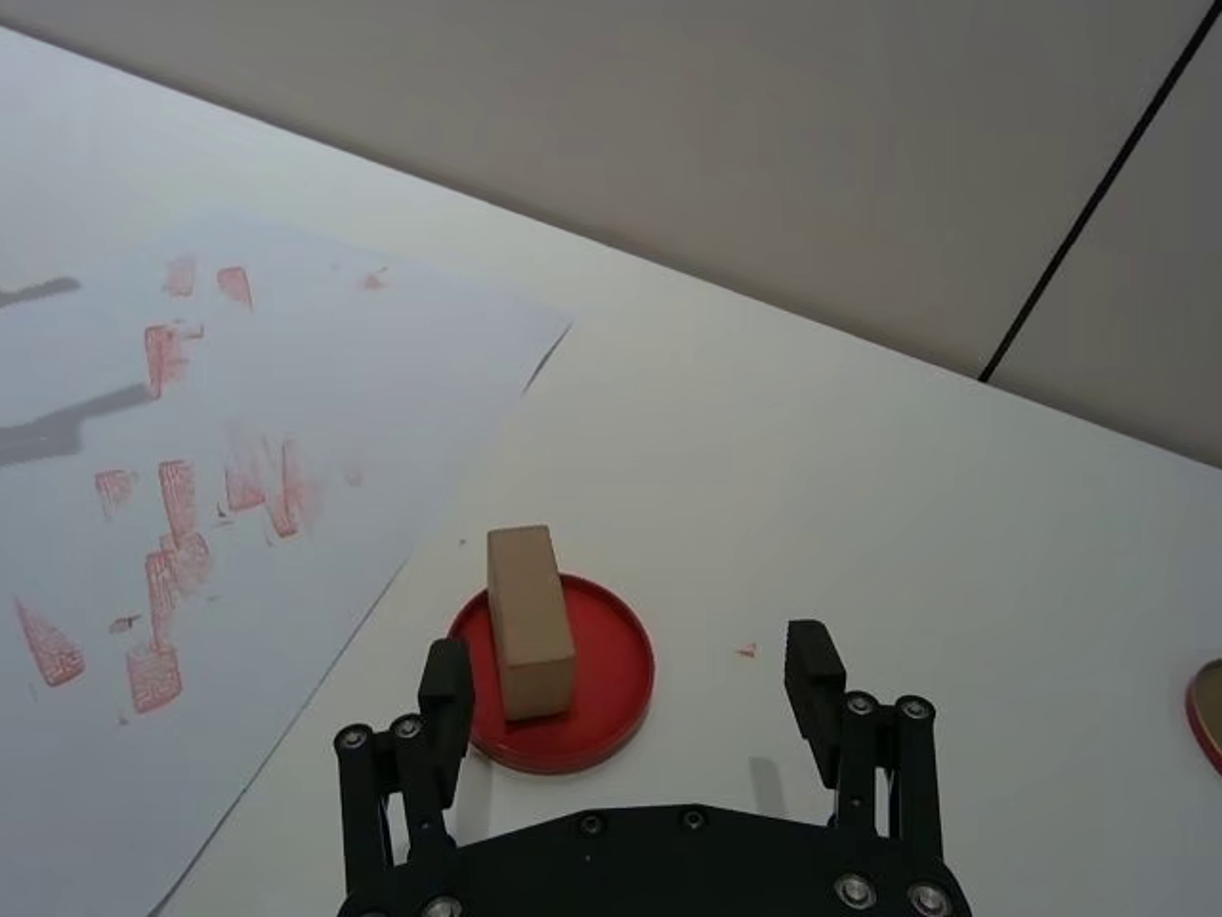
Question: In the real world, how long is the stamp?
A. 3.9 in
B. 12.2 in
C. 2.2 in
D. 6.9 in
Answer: C

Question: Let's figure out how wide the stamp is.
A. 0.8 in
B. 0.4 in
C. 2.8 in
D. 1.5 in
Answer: A

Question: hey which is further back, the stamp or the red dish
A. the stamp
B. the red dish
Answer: B

